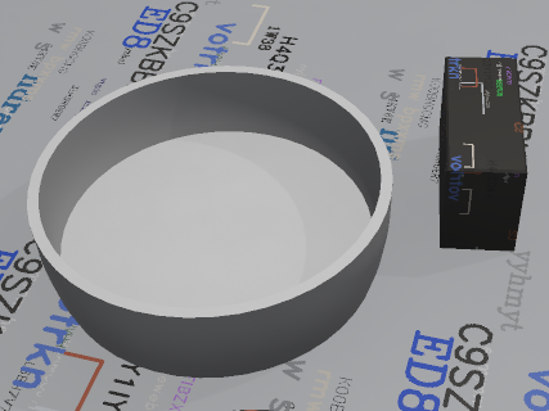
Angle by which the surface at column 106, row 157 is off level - 82 deg
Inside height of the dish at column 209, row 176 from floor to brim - 3 centimeters
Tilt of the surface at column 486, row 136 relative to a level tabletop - 0 deg
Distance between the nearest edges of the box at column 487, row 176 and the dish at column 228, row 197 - 2 centimeters
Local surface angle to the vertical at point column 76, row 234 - 90 deg
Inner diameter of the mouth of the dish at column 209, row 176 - 12 centimeters
